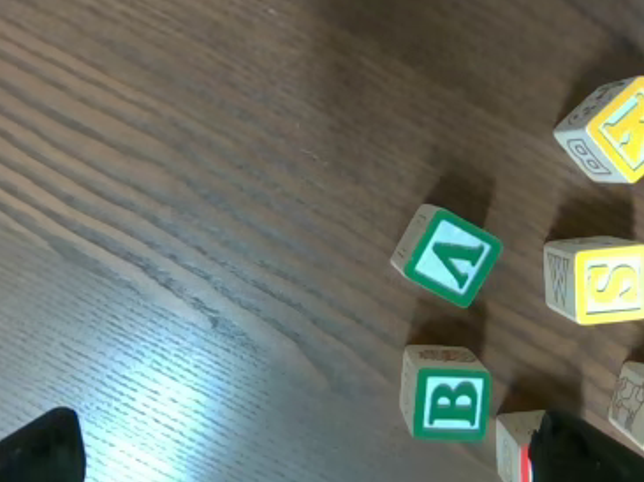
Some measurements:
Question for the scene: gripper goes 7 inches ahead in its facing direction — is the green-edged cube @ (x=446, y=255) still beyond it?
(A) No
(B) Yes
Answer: A
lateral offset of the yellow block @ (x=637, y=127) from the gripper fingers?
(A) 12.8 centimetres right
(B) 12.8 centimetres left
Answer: A
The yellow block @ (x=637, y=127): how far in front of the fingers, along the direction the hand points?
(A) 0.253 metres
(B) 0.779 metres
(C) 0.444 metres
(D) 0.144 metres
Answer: D
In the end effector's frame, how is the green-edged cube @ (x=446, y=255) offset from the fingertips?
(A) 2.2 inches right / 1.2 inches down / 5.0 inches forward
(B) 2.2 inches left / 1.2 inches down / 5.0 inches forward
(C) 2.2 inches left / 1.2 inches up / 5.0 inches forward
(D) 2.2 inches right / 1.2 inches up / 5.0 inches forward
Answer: A
